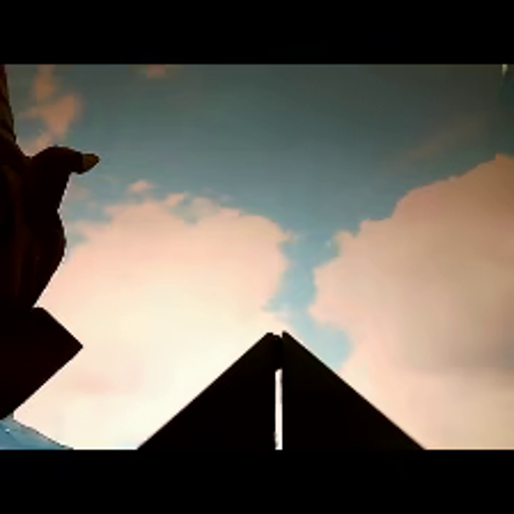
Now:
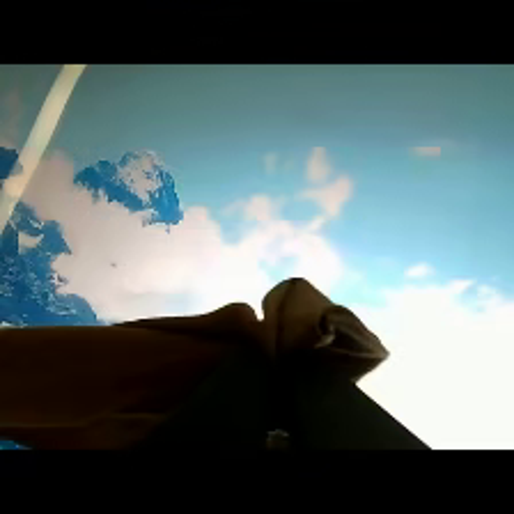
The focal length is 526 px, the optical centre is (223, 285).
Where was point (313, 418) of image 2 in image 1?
on the gripper
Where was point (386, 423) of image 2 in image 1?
on the gripper
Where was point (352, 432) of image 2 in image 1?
on the gripper
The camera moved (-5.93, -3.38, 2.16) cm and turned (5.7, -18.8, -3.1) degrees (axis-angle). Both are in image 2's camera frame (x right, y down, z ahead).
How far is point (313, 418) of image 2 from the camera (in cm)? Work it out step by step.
Same point in image 1: it moves with the camera, so can't triangulate
Estimated depth ≈ 11.3 cm
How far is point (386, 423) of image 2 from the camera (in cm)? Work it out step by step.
Same point in image 1: it moves with the camera, so can't triangulate
Estimated depth ≈ 10.6 cm
